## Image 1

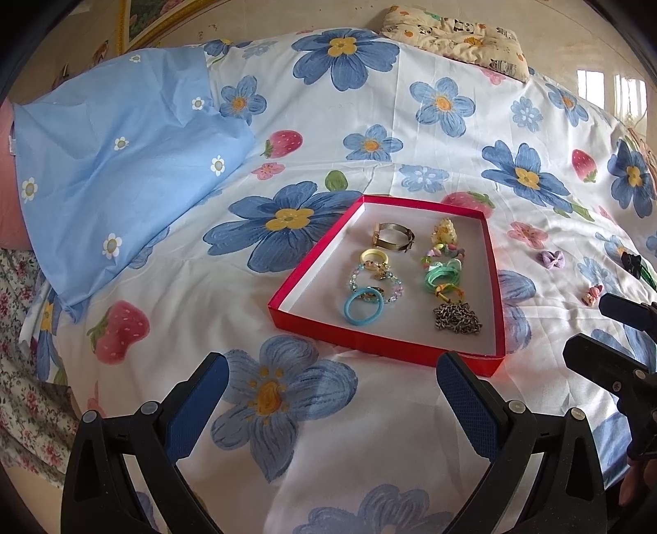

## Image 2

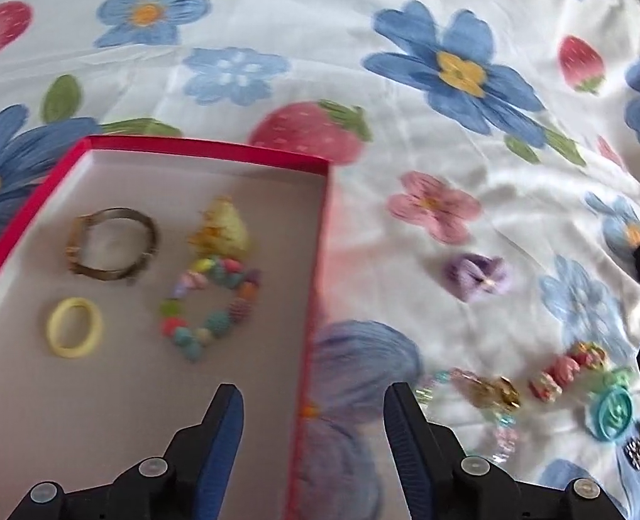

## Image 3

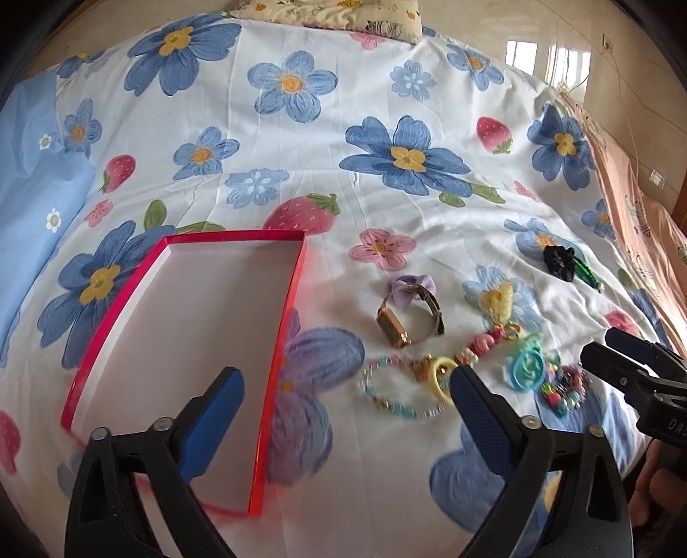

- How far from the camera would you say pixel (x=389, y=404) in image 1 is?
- I'd say 0.155 meters.
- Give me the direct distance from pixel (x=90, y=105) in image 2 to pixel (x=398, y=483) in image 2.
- 0.420 meters
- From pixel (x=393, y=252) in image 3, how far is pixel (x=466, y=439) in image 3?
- Close to 0.226 meters.
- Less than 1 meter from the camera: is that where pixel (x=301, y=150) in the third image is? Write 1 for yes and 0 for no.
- 1
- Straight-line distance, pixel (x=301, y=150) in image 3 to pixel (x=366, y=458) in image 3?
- About 0.527 meters.
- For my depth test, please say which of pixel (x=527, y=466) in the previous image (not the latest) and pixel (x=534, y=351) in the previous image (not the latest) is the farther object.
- pixel (x=534, y=351) in the previous image (not the latest)
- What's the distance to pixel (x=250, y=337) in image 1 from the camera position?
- Pixel (x=250, y=337) in image 1 sits about 0.228 meters away.
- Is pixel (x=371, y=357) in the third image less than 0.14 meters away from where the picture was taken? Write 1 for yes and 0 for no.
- 0
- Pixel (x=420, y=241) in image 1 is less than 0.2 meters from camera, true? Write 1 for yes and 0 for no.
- 0
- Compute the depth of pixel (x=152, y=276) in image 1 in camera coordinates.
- That's 0.320 meters.
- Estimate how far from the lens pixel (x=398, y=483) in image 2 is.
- It's roughly 0.161 meters from the lens.
